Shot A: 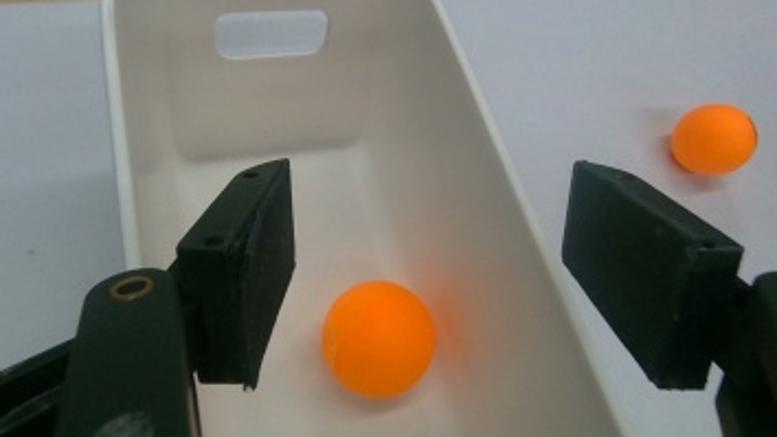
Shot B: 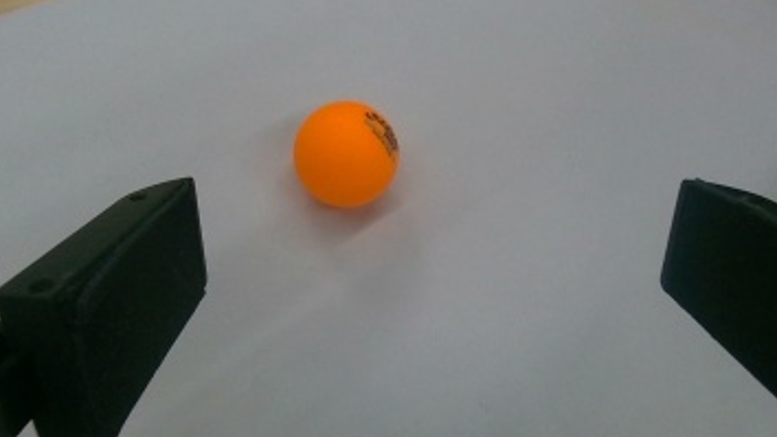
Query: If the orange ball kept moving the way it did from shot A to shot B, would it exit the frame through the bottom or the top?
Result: The top.
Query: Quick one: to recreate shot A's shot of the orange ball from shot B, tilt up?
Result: Yes.
